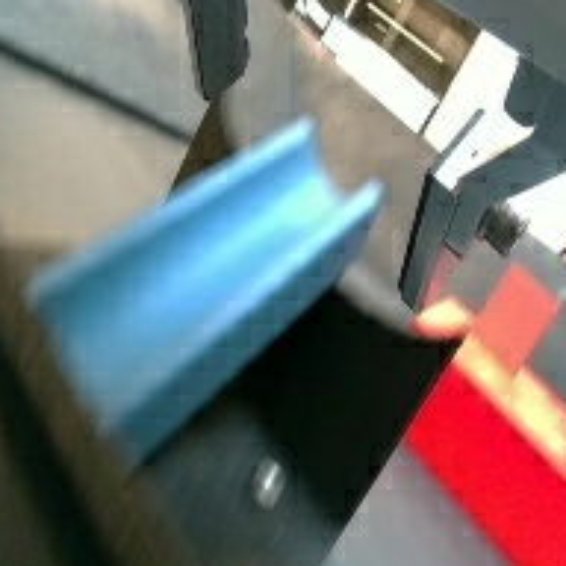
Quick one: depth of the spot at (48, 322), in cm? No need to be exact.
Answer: 11 centimeters
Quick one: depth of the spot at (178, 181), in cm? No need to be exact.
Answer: 19 centimeters
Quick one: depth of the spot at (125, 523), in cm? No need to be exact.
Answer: 7 centimeters
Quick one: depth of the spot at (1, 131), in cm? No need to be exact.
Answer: 21 centimeters
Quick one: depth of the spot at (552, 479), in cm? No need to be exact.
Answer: 24 centimeters
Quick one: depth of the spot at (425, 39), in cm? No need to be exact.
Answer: 219 centimeters
